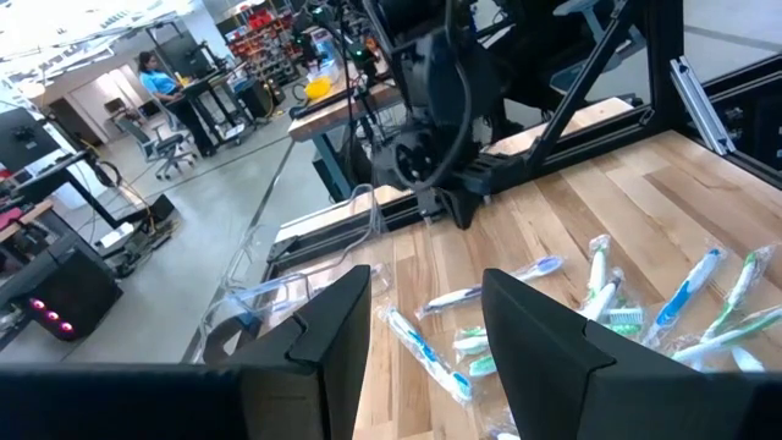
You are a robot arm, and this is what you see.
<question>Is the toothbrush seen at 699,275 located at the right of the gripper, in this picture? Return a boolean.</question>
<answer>True</answer>
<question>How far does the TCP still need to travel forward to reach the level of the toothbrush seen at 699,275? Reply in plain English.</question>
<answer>Measured along the approach axis, the fingertips are short of the toothbrush seen at 699,275 by 270 millimeters.</answer>
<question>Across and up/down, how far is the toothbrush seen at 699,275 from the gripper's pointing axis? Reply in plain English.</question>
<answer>In the gripper's frame, pointing the fingers straight at the toothbrush seen at 699,275 calls for a shift of 308 millimeters to the right and 135 millimeters down.</answer>
